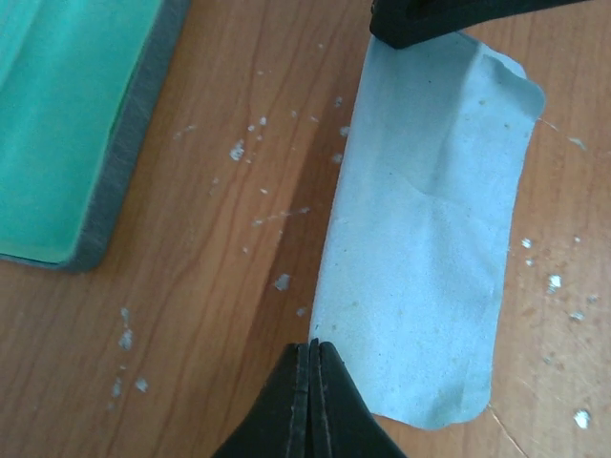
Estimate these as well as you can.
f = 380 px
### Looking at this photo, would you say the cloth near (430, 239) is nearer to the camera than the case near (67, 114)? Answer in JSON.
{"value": true}

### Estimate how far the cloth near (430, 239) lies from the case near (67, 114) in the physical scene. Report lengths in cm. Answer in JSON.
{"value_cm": 16.0}

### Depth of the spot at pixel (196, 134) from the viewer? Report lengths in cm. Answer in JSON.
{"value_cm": 15.5}

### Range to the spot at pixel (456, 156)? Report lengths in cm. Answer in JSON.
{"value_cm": 13.6}

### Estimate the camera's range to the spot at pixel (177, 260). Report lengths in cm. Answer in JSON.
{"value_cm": 14.0}

